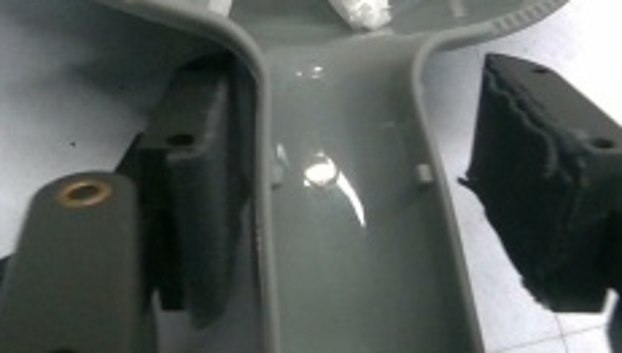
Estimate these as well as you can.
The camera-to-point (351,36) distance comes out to 10.8 cm.
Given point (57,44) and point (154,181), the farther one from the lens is point (57,44).
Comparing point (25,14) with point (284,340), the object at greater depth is point (25,14).
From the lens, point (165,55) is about 10.7 cm away.
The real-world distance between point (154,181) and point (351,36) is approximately 5.2 cm.
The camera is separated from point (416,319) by 7.8 cm.
